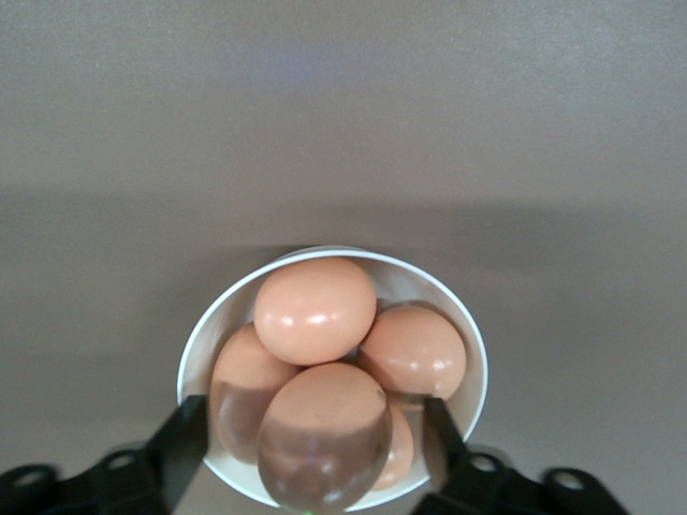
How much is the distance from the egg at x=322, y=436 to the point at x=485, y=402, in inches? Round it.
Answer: It comes to 5 inches.
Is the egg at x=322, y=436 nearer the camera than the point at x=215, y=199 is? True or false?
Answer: true
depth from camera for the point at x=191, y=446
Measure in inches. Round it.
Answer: 5 inches.
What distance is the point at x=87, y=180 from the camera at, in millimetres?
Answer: Close to 168 millimetres.
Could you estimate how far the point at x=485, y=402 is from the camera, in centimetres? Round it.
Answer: It's about 22 centimetres away.
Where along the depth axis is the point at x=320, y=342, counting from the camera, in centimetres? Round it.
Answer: About 15 centimetres.
